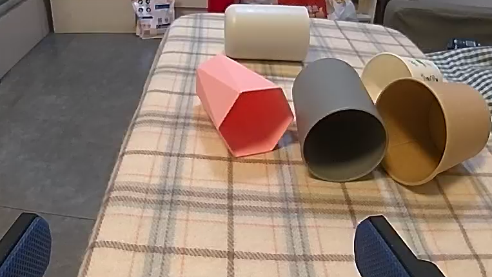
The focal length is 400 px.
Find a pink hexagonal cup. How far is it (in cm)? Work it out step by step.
Location: (249, 110)
Endpoints: (212, 121), (273, 84)
Size in pixels = sqrt((273 - 212)^2 + (121 - 84)^2) = 71 px
Physical size ≈ 5.8 cm
Distance = focal length * physical size / size in pixels = 400 * 5.8 / 71 = 32.7 cm
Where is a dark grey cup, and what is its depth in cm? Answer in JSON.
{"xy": [343, 136], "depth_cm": 34.1}
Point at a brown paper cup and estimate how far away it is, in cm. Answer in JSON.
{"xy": [429, 130], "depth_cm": 35.0}
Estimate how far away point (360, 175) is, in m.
0.30
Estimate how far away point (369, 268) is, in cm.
9.9
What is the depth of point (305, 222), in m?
0.27
